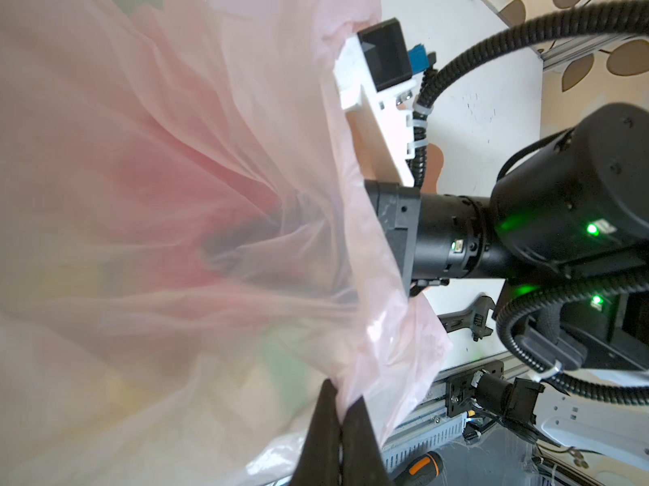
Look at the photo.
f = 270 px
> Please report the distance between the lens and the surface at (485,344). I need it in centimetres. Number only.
56.2
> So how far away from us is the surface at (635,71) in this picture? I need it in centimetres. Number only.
57.8
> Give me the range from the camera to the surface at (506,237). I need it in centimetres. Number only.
13.5
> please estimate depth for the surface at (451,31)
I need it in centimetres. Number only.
49.2
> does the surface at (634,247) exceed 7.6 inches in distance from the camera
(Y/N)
N
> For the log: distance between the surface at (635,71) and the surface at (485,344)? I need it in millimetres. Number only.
688
